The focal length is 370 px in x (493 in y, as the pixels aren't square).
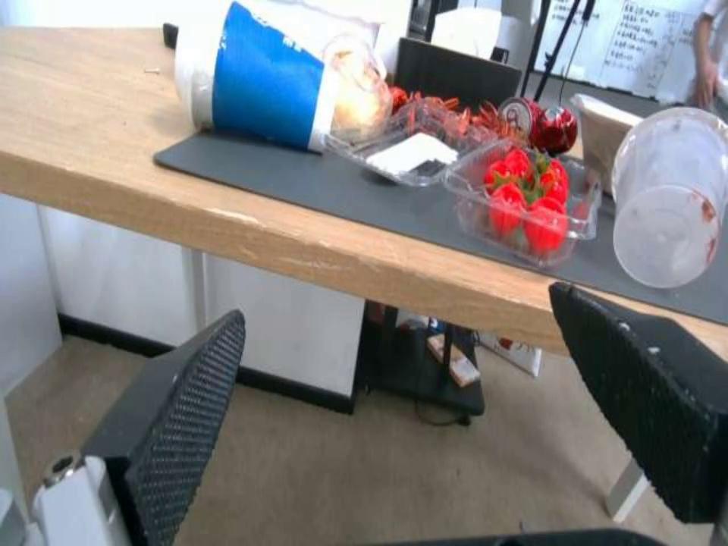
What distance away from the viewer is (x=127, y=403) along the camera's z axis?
81 millimetres

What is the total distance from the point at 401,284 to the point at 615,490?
45.67 inches

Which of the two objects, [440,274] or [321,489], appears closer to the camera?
[440,274]

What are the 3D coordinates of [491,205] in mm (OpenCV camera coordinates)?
(77, -35, 226)

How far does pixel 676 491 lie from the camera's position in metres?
0.070

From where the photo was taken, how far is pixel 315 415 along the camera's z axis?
3.515 feet

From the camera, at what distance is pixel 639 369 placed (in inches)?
3.04

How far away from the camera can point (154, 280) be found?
100.8 centimetres

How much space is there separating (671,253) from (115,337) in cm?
127.8

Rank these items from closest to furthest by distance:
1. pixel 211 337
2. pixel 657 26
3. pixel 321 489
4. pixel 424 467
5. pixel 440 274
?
pixel 211 337 → pixel 440 274 → pixel 321 489 → pixel 424 467 → pixel 657 26

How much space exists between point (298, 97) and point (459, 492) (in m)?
0.928

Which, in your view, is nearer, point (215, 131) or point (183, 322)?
point (215, 131)

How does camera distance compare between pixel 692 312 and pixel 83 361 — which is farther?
pixel 83 361

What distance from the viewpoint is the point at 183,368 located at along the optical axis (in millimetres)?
89

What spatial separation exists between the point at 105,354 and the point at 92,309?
10.4cm

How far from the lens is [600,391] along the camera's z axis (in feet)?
0.298

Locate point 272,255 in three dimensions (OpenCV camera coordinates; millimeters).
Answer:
(-54, -11, 211)

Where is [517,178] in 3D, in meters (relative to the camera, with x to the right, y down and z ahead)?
(0.118, -0.060, 0.287)

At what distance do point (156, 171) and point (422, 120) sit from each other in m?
0.277

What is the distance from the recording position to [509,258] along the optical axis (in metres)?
0.234

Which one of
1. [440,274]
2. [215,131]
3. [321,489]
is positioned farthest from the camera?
[321,489]

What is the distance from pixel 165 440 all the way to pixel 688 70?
10.228ft

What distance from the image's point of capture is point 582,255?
26.4 centimetres
